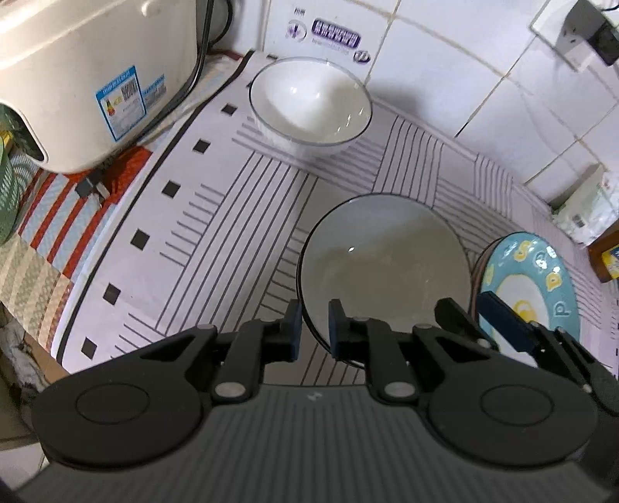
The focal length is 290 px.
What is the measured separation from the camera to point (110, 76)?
16.3 cm

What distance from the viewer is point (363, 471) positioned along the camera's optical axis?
37mm

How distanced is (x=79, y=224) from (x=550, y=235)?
0.606m

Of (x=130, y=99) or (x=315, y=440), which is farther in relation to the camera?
(x=130, y=99)

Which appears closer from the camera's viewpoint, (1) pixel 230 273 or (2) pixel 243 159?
(1) pixel 230 273

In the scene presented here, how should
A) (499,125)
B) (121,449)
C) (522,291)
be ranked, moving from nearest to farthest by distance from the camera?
(121,449) < (522,291) < (499,125)

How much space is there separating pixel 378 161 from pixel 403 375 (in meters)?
0.271

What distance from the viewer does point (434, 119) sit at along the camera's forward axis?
345 millimetres

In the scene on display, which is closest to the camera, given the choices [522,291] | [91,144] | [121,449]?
[121,449]

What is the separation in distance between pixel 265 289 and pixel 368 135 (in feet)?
0.683

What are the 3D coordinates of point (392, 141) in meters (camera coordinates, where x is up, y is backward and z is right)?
(0.117, -0.319, 0.093)

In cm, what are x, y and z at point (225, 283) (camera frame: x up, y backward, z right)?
(-3.6, -22.8, -7.2)

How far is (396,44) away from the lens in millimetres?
272

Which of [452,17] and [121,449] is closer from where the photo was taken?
[121,449]

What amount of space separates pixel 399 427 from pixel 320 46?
1.260 ft

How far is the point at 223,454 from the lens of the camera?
40mm

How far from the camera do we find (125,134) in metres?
0.224

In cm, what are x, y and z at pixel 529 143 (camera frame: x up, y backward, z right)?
(13.4, -30.2, 30.0)

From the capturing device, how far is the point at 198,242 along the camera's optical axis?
23.5cm

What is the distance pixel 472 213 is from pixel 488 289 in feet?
0.347

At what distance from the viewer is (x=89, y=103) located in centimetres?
16.2

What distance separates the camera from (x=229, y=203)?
0.253 metres

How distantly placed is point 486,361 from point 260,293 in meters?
0.189
